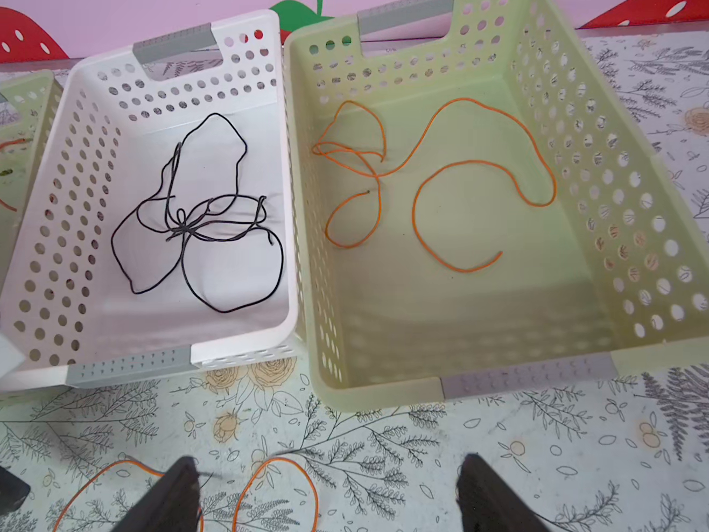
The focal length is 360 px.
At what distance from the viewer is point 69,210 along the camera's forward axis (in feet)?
0.985

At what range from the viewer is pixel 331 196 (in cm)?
33.2

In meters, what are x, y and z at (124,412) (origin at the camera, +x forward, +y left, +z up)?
(0.274, 0.184, -0.109)

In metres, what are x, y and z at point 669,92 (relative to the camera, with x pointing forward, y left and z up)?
(0.344, -0.277, 0.143)

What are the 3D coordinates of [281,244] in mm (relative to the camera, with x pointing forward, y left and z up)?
(318, 66, 18)

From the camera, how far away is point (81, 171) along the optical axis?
0.318 metres

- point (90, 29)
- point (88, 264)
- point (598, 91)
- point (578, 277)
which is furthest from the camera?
point (90, 29)

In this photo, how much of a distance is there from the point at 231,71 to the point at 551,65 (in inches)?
11.22

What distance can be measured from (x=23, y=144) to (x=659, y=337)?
1.952 feet

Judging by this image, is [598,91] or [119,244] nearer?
[598,91]

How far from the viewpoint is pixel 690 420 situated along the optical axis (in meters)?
0.238

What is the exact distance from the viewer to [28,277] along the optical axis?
251mm

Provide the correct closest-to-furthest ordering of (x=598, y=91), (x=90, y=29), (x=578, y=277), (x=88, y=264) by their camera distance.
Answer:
(x=598, y=91) → (x=578, y=277) → (x=88, y=264) → (x=90, y=29)

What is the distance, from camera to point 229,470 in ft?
0.821

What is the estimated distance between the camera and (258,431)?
25.9 centimetres

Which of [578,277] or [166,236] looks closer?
[578,277]

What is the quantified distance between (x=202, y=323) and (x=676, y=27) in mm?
530

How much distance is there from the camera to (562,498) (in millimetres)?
227

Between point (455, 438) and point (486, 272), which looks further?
point (486, 272)

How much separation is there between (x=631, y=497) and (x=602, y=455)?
23mm

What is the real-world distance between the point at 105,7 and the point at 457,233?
517mm

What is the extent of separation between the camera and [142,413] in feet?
0.895

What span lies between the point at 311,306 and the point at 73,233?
0.243 m
